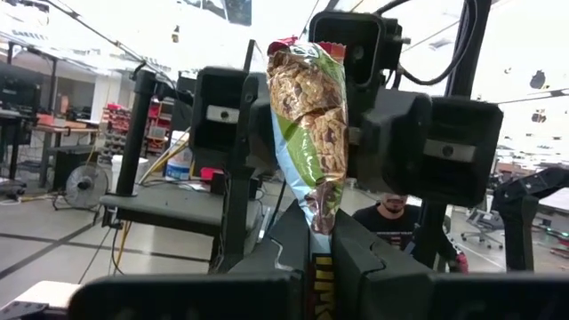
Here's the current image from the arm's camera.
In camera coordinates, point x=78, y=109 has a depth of 4.1 m.
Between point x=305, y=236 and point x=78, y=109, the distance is 5.1 m.
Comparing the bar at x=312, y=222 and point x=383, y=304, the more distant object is the bar at x=312, y=222.
